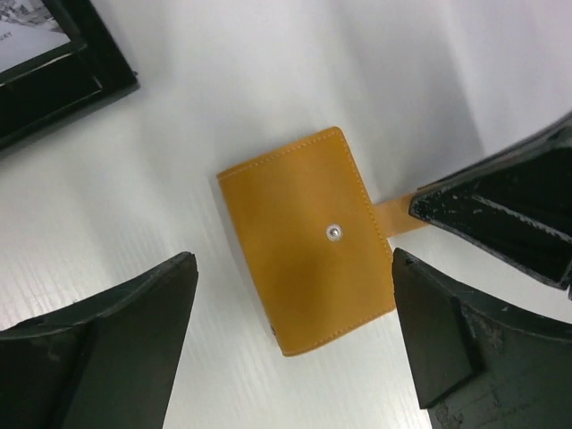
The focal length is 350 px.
Forward distance along the tool axis, fingertips to the orange-tan card holder seen at (304, 246)? Round it.
=> 3 cm
